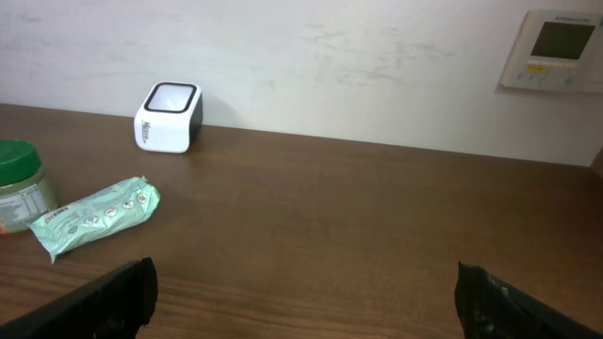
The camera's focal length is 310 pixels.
Prompt: How far in front of the tool tip does the green packet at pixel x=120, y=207 sit along the gripper's pointing direction, ignoring sideways offset? Roughly is fine.
Response: approx. 21 cm

Prompt: How far in front of the tool tip does the green-lidded jar sit along the gripper's pointing direction, ignoring sideways offset? Roughly is fine.
Response: approx. 20 cm

Prompt: Is the green packet to your left, gripper-wise? Write 1 for yes and 0 for no.
Response: 1

Prompt: Does the green-lidded jar appear on the right-hand side relative to the gripper? Write 1 for yes and 0 for no.
Response: 0

